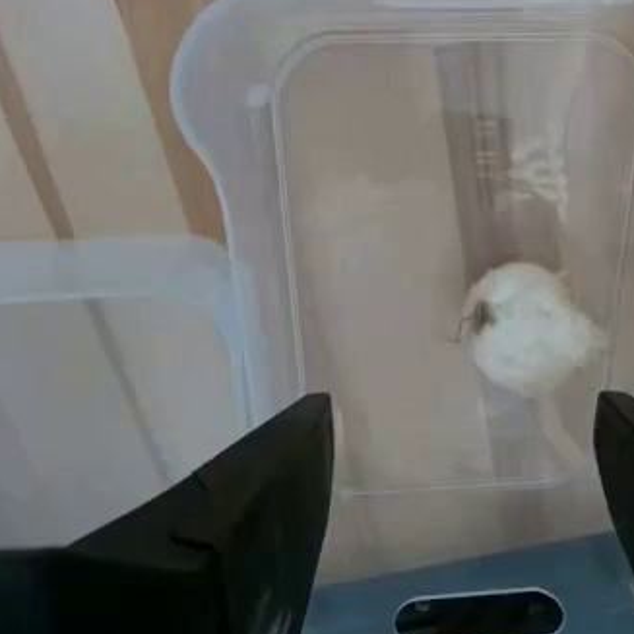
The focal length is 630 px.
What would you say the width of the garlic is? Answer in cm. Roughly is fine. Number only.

4

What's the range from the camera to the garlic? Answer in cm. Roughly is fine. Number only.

19

